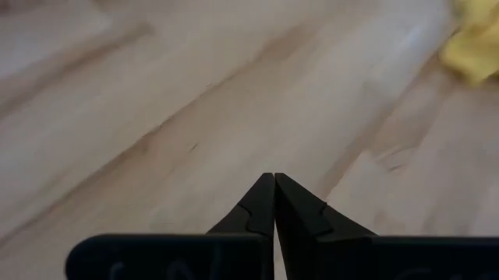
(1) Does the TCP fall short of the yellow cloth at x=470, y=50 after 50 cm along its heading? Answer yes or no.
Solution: no
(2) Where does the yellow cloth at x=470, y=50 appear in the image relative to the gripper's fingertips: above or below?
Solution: above
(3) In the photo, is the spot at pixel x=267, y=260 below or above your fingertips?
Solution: below
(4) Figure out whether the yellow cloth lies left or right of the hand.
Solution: right
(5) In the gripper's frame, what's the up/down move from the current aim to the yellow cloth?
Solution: 5.7 cm up
